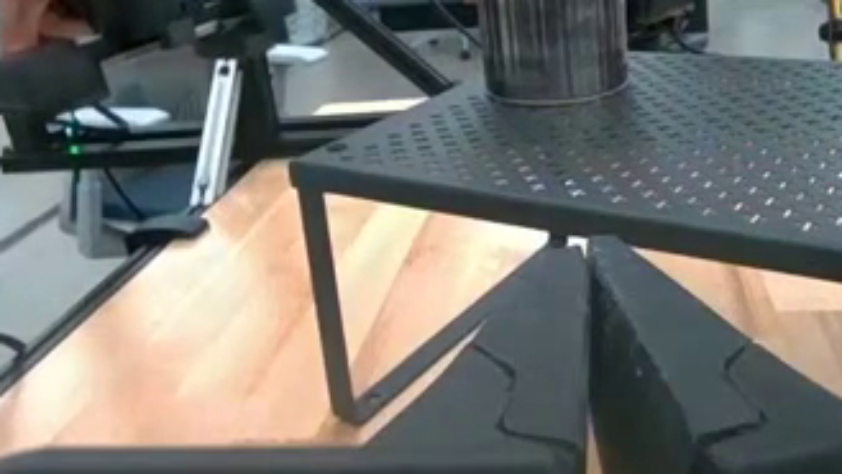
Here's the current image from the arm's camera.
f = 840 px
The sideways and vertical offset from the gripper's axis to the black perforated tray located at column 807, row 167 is 97mm to the right and 62mm down.
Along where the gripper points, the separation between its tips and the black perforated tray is 181mm.
